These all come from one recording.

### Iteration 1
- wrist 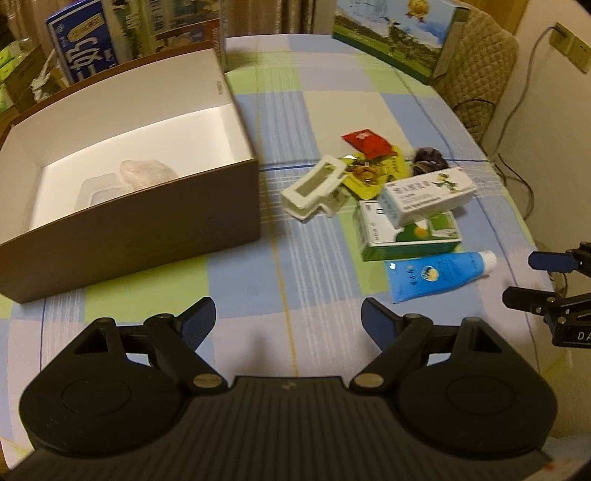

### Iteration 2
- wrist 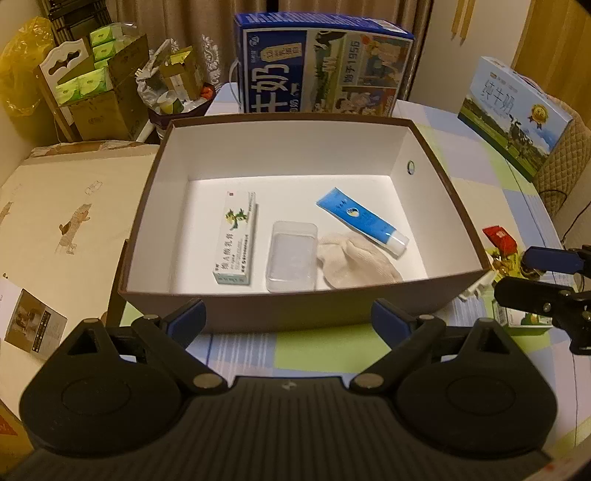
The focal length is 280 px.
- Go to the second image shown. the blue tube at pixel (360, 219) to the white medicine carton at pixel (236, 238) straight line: 17.1 cm.
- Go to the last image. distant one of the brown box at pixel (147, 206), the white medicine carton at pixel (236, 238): The white medicine carton.
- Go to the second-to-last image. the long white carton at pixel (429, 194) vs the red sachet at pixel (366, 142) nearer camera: The long white carton.
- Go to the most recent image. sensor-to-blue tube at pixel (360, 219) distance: 37.6 cm.
